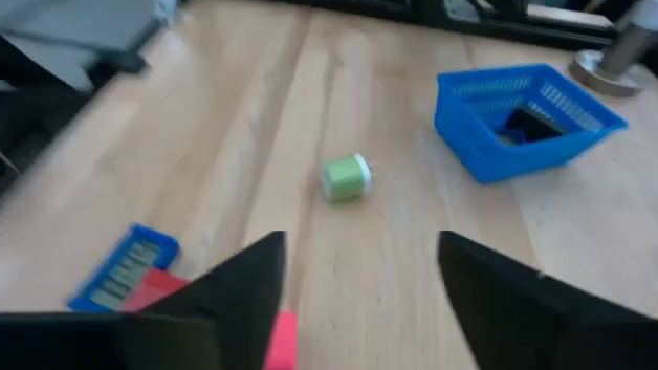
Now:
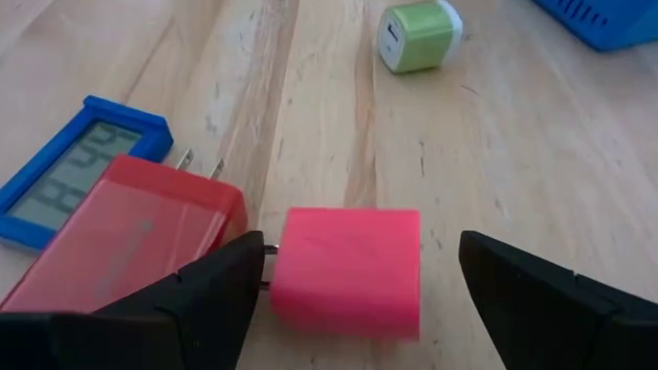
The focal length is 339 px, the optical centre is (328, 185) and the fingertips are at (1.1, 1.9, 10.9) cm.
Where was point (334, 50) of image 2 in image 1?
[292, 183]
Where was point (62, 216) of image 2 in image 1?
[115, 300]
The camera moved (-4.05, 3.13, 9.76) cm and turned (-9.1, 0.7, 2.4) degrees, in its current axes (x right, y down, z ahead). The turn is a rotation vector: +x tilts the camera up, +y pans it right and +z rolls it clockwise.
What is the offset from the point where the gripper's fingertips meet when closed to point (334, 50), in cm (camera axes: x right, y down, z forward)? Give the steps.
In image 1: (292, 183)
Lens distortion: small
With the camera's turn undone = (292, 183) rotated by (9.1, -0.7, -2.4) degrees = (286, 130)
Shift in y = 130 - 50 = 80 px
Pixels from centre = 130 - 185 = -55 px
Depth = (focal length · move down - pixels from centre · move ahead) / shift = (339 · 3.13 - (-55) · 9.76) / 80 = (1061.07 - (-536.8)) / 80 = 1597.87 / 80 = 20.0 cm
Right of the camera = (x - centre x) · depth / focal length = (334 - 328) · 20.0 / 339 = 0.4 cm
Down from the camera = (y - centre y) · depth / focal length = (50 - 185) · 20.0 / 339 = -8.0 cm
Offset = (right, down, depth) - fingertips = (0.4, -8.0, 20.0) - (1.1, 1.9, 10.9) = (-0.7, -9.9, 9.1) cm
Between the fingers? no
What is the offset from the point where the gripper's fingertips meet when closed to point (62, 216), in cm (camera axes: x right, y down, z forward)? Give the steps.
In image 1: (115, 300)
Lens distortion: small
With the camera's turn undone = (115, 300) rotated by (9.1, -0.7, -2.4) degrees = (122, 252)
Shift in x = 122 - 62 = 60 px
Pixels from centre = 122 - 328 = -206 px
Depth = (focal length · move right - pixels from centre · move ahead) / shift = (339 · (-4.05) - (-206) · 9.76) / 60 = (-1372.95 - (-2010.56)) / 60 = 637.61 / 60 = 10.6 cm
Right of the camera = (x - centre x) · depth / focal length = (62 - 328) · 10.6 / 339 = -8.3 cm
Down from the camera = (y - centre y) · depth / focal length = (216 - 185) · 10.6 / 339 = 1.0 cm
Offset = (right, down, depth) - fingertips = (-8.3, 1.0, 10.6) - (1.1, 1.9, 10.9) = (-9.4, -0.9, -0.3) cm
Between the fingers? no
